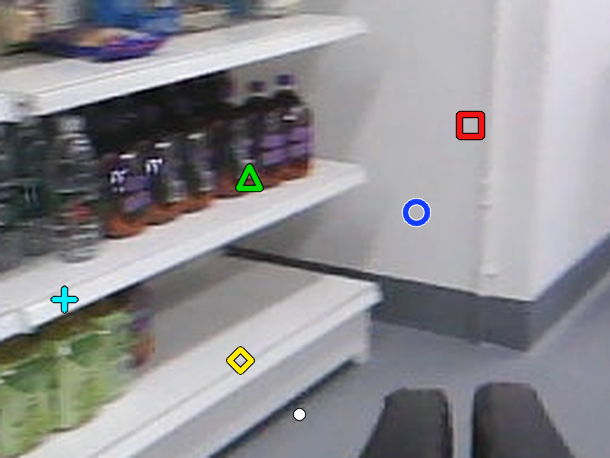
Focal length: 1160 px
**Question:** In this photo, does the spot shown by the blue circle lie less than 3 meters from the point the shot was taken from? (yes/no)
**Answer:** yes

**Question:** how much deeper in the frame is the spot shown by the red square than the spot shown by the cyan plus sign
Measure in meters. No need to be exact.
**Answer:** about 0.6 meters

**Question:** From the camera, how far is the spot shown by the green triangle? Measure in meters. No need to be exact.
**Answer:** about 2.1 meters

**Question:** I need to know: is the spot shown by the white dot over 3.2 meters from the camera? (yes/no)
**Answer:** no

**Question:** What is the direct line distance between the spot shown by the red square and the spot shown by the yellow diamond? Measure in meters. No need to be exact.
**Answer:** about 0.6 meters

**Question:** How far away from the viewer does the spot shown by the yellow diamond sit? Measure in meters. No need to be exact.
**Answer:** about 2.0 meters

